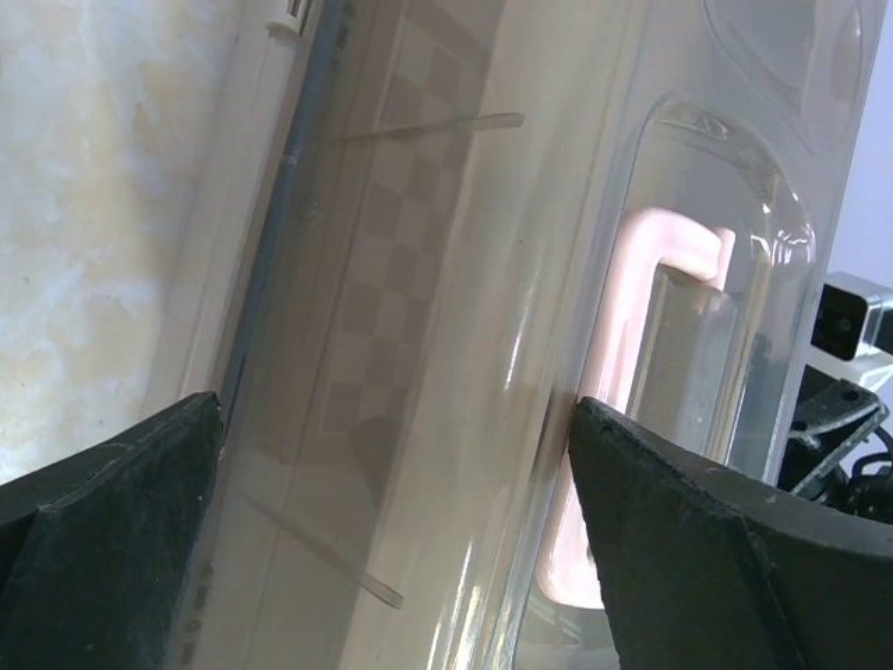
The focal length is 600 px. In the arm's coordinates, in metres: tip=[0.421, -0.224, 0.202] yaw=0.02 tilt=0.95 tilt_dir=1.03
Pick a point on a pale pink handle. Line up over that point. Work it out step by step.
Pale pink handle: pixel (667, 240)
Spot straight below the gripper: (388, 413)
Gap right in the image ≈ 0.074 m
Gap up in the image ≈ 0.044 m
Image right, in the arm's axes = (cos(yaw), sin(yaw)) = (cos(0.02), sin(0.02)) = (1.000, 0.020)
Image up, in the arm's axes = (-sin(yaw), cos(yaw)) = (-0.020, 1.000)
Move = gap right × image right + gap up × image up = 0.074 × (1.000, 0.020) + 0.044 × (-0.020, 1.000) = (0.073, 0.045) m
New position = tip + move = (0.421, -0.224) + (0.073, 0.045) = (0.494, -0.179) m
Distance to move = √(0.073² + 0.045²) = 0.086 m
Lined up already (within 0.02 m)? 0.086 ≥ 0.02, so no
